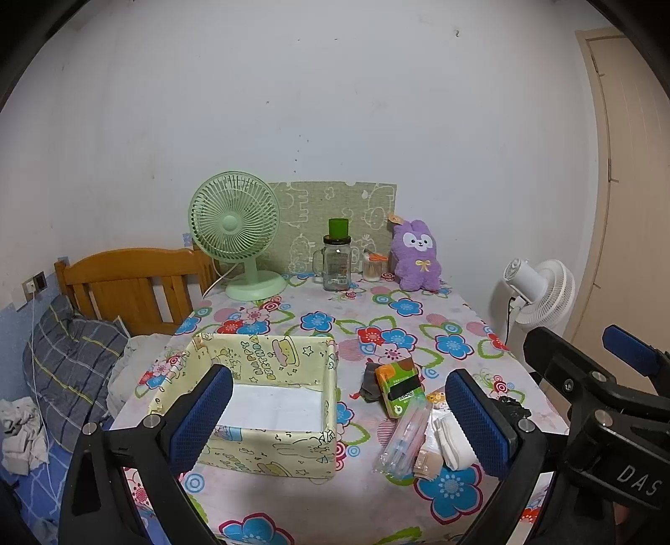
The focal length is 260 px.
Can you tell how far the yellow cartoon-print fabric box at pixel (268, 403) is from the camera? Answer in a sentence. The range from the camera to the yellow cartoon-print fabric box at pixel (268, 403) is 0.330m.
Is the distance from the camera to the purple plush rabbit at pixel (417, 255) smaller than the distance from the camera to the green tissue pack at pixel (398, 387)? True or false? false
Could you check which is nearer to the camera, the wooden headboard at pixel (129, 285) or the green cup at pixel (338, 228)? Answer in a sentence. Comparing how far the wooden headboard at pixel (129, 285) and the green cup at pixel (338, 228) are from the camera, the nearer is the green cup.
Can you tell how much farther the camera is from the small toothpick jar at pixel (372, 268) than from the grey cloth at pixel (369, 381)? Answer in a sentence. From the camera, the small toothpick jar at pixel (372, 268) is more distant than the grey cloth at pixel (369, 381) by 0.396m.
